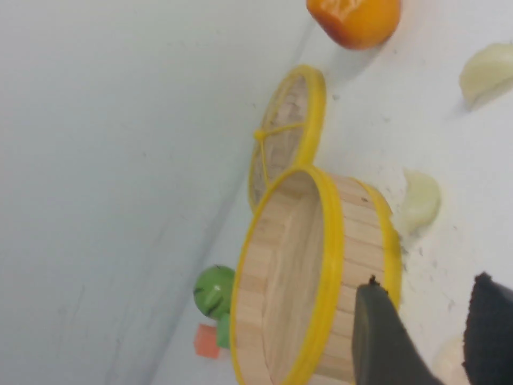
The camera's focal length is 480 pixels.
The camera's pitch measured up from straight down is 72 deg.
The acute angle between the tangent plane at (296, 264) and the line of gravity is 89 deg.
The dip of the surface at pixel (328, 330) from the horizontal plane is 86 deg.
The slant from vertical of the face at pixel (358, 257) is 1 deg.
